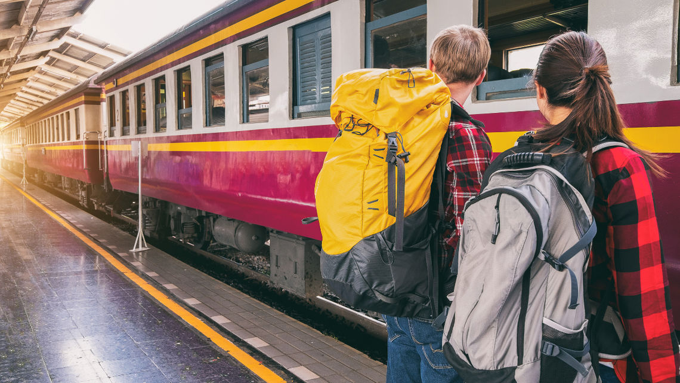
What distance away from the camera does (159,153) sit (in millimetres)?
8039

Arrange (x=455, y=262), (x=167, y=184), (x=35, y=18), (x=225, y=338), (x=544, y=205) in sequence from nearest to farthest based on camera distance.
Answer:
1. (x=544, y=205)
2. (x=455, y=262)
3. (x=225, y=338)
4. (x=167, y=184)
5. (x=35, y=18)

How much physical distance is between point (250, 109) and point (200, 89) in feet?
4.07

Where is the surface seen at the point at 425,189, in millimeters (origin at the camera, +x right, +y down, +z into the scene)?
(269, -8, 1653)

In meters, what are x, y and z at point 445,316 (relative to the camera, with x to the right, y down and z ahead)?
(0.32, 0.38, 1.60)

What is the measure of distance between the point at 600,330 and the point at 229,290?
4926 millimetres

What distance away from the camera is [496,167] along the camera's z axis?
4.69 feet

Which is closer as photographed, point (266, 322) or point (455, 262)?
point (455, 262)

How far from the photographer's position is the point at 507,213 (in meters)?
1.25

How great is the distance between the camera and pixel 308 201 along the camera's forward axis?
181 inches

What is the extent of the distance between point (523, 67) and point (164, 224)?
24.4ft

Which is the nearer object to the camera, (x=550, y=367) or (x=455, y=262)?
(x=550, y=367)

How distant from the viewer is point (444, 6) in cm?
336

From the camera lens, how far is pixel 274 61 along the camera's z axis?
5109 mm

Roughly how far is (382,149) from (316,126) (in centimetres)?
294

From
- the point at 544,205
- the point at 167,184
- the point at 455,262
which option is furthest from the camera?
the point at 167,184

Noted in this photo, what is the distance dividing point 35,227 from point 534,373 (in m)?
11.4

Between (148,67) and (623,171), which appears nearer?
(623,171)

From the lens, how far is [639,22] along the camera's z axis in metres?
2.45

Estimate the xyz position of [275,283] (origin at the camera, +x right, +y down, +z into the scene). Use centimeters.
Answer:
(-69, 98, 561)

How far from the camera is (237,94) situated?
5789 mm

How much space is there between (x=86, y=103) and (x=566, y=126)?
15281mm

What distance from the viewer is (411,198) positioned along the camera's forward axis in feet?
5.32
